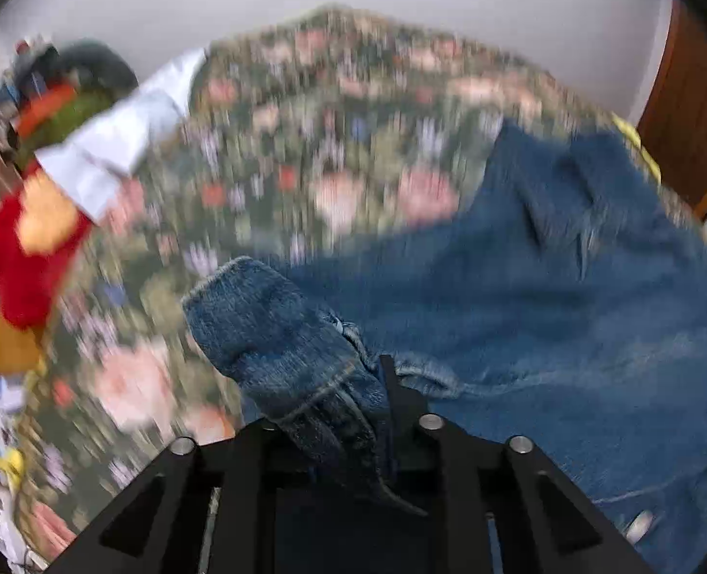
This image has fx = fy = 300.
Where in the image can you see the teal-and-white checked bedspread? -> Teal-and-white checked bedspread not found
